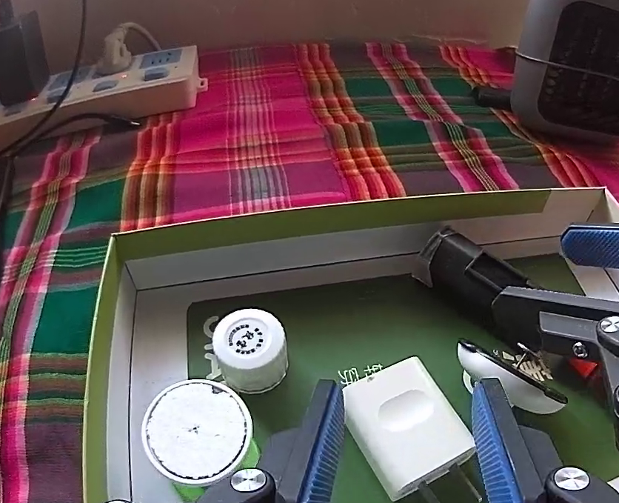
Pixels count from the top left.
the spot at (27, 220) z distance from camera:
24.6 centimetres.
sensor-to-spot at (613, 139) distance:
29.7 centimetres.
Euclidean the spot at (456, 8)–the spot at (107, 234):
39.3 centimetres.
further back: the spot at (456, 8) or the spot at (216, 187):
The spot at (456, 8).
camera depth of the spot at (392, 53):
41.1 centimetres.
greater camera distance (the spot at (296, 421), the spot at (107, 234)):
The spot at (107, 234).
